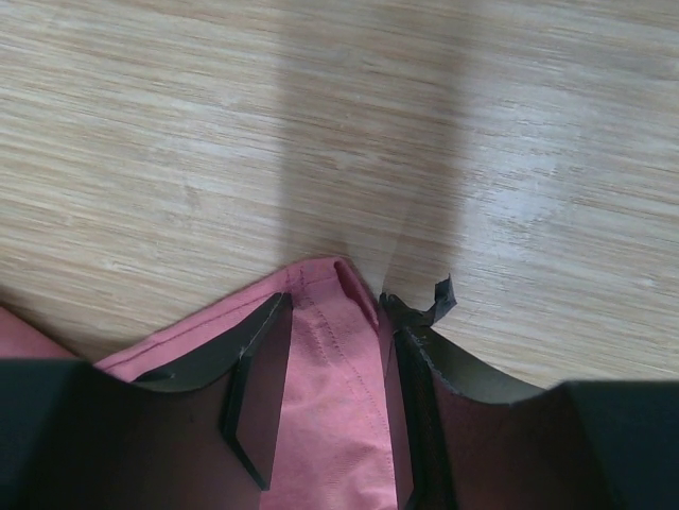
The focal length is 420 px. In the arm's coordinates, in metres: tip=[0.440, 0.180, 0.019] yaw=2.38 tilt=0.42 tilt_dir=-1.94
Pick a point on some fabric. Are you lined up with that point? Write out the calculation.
Fabric: pixel (333, 464)
Going straight down, the gripper lands at: (334, 300)
Gap right in the image ≈ -0.001 m
Gap up in the image ≈ -0.096 m
Image right, in the arm's axes = (cos(yaw), sin(yaw)) = (cos(2.38), sin(2.38)) = (-0.724, 0.690)
Image up, in the arm's axes = (-sin(yaw), cos(yaw)) = (-0.690, -0.724)
Move = gap right · image right + gap up · image up = -0.001 · (-0.724, 0.690) + (-0.096) · (-0.690, -0.724) = (0.067, 0.069) m
New position = tip + move = (0.440, 0.180) + (0.067, 0.069) = (0.507, 0.249) m
Length of the move = √(0.067² + 0.069²) = 0.096 m
Lined up (within 0.02 m)? 0.096 ≥ 0.02, so no
